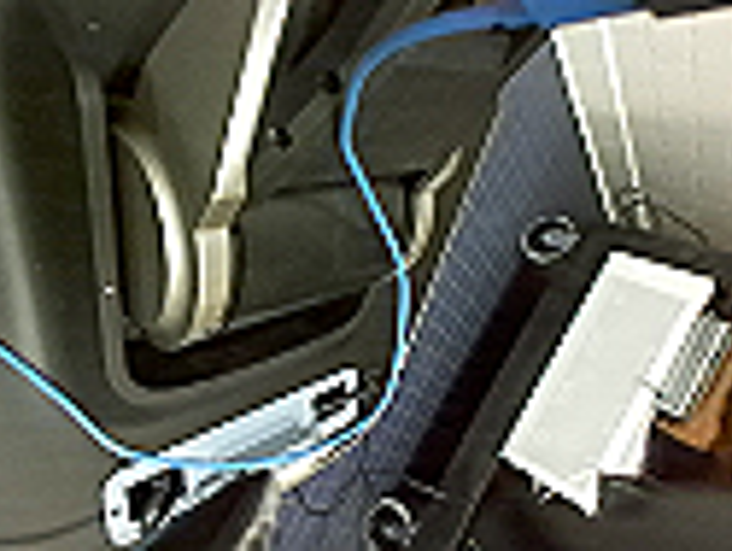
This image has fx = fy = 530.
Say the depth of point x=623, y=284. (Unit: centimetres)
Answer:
121.8 centimetres
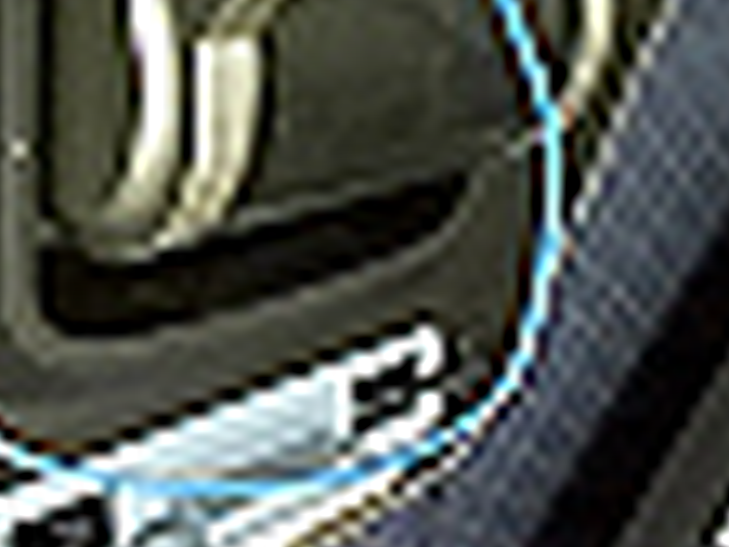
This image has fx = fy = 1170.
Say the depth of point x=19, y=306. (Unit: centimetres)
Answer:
34.4 centimetres
